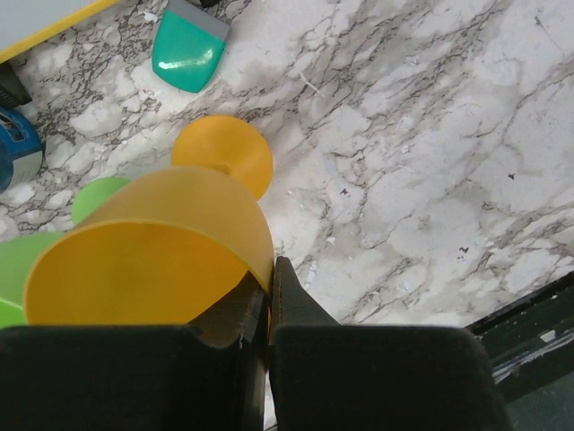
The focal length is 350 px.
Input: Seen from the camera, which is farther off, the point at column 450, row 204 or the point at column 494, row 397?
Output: point at column 450, row 204
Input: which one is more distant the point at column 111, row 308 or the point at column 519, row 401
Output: point at column 519, row 401
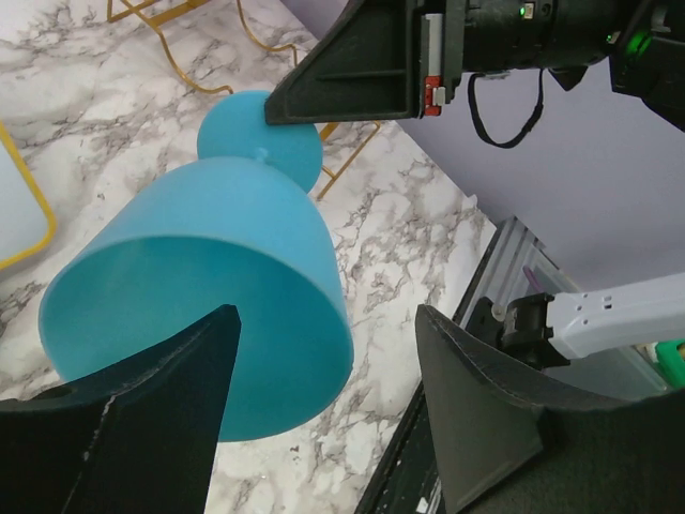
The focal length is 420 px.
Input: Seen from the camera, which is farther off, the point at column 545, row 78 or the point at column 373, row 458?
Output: point at column 545, row 78
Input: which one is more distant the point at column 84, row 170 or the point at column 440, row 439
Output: point at column 84, row 170
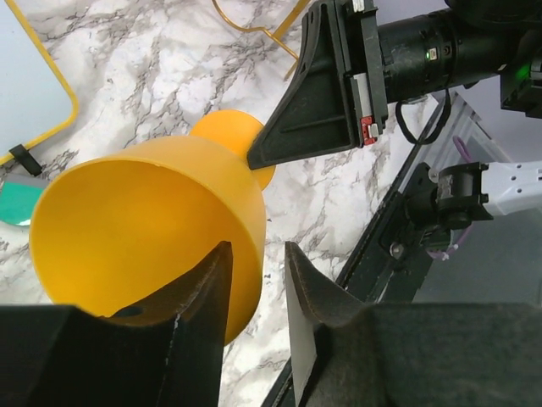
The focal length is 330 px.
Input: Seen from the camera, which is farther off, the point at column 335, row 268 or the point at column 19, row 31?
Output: point at column 335, row 268
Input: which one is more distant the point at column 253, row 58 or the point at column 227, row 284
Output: point at column 253, row 58
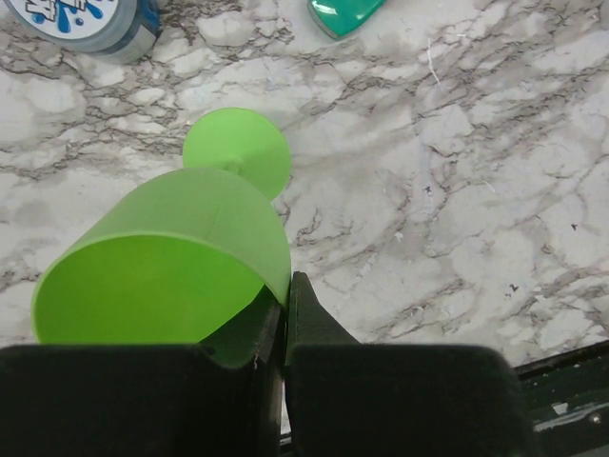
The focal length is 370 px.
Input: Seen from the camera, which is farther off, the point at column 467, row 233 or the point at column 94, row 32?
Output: point at column 467, row 233
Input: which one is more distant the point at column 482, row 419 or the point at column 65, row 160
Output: point at column 65, row 160
